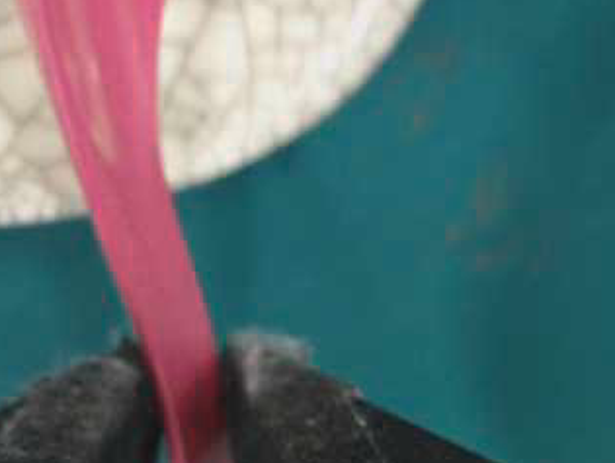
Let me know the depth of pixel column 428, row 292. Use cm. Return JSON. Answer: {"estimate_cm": 23.1}
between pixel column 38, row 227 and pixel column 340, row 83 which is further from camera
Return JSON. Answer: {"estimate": "pixel column 38, row 227"}
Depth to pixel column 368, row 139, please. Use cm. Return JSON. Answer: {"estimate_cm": 20.7}
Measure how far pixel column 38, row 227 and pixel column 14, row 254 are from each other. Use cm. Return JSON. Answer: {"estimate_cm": 0.6}
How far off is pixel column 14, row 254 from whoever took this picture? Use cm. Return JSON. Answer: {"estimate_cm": 18.9}
